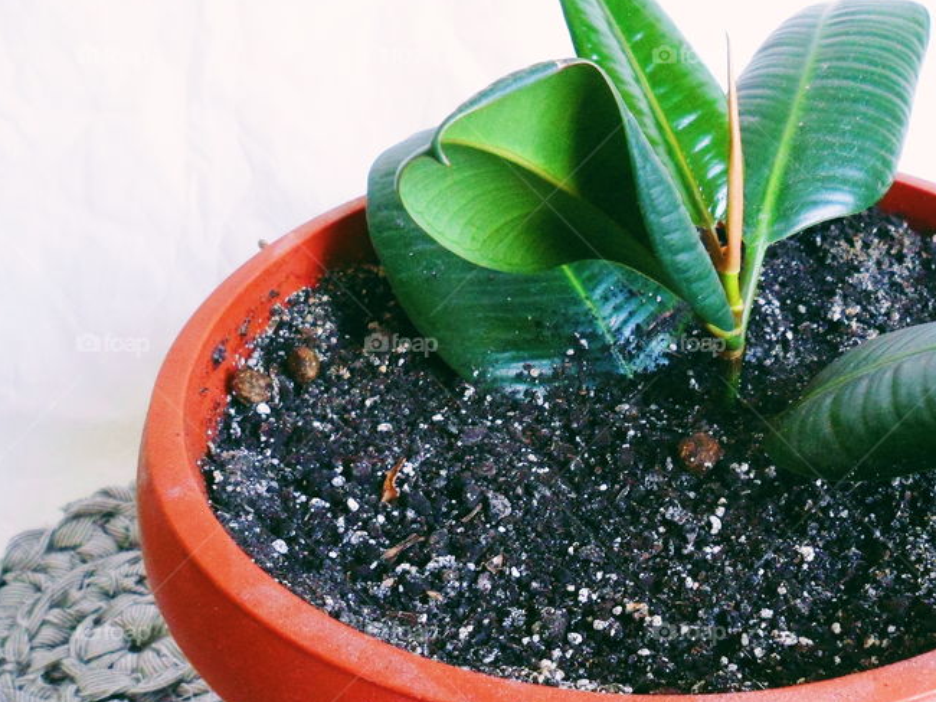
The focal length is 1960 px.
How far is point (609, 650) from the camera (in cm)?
48.1
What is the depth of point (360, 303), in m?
0.573
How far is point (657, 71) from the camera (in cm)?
53.3
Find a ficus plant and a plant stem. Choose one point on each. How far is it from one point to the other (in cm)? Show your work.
Ficus plant: at (700, 227), depth ≈ 53.6 cm
Plant stem: at (733, 216), depth ≈ 49.9 cm
Offset in the image plane ≈ 0.8 cm
Depth offset = 53.6 − 49.9 = 3.7 cm
Distance = √(offset in the image plane² + depth offset²) = √(0.8² + 3.7²) = 3.8 cm
